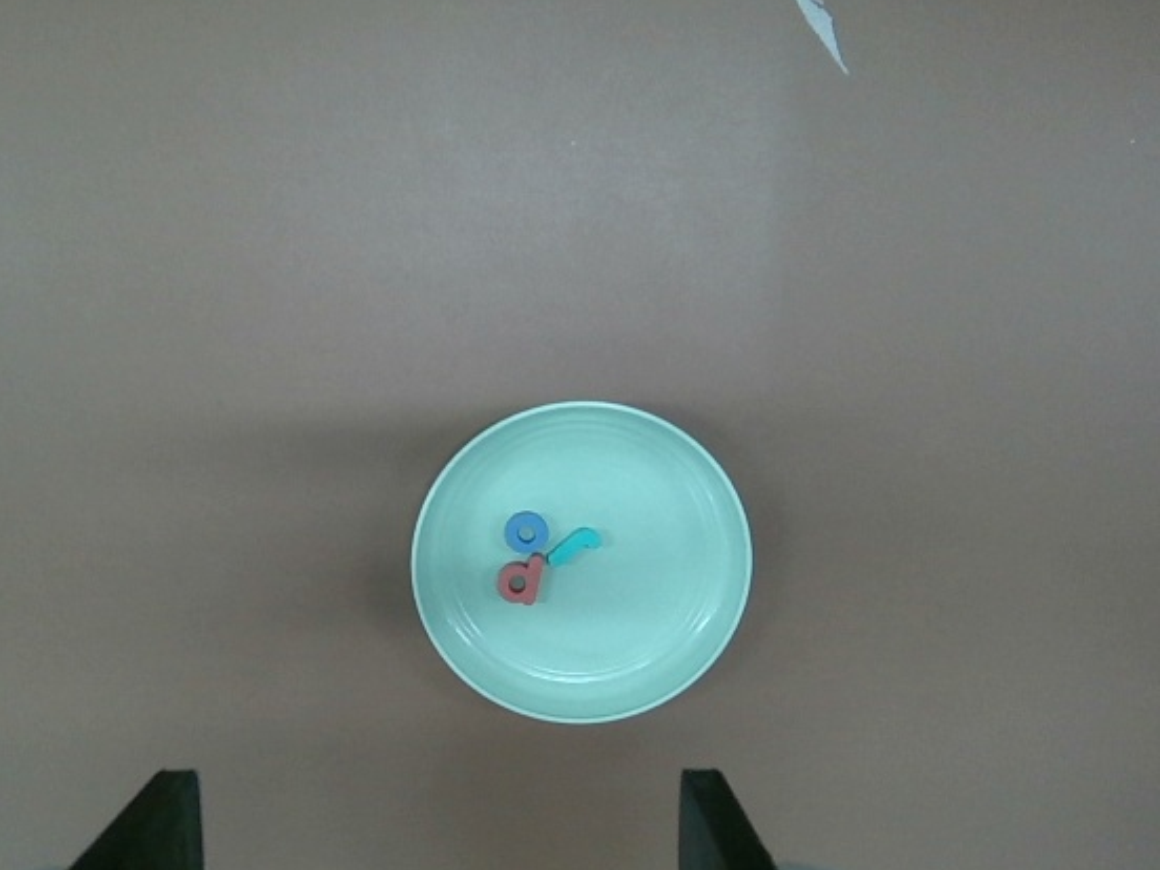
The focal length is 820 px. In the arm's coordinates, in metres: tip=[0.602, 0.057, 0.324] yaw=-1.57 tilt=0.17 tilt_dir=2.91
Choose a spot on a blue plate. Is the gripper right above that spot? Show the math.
Blue plate: pixel (629, 616)
Spot straight below the gripper: (496, 451)
Error right in the picture ≈ 0.079 m
Error up in the picture ≈ -0.107 m
Picture right, in the arm's axes = (cos(yaw), sin(yaw)) = (cos(-1.57), sin(-1.57)) = (0.001, -1.000)
Picture up, in the arm's axes = (-sin(yaw), cos(yaw)) = (1.000, 0.001)
Move = error right * picture right + error up * picture up = 0.079 * (0.001, -1.000) + (-0.107) * (1.000, 0.001) = (-0.107, -0.079) m
New position = tip + move = (0.602, 0.057) + (-0.107, -0.079) = (0.495, -0.022) m
Distance to move = sqrt((-0.107)^2 + (-0.079)^2) = 0.133 m
Lined up (within 0.02 m)? 0.133 >= 0.02, so no
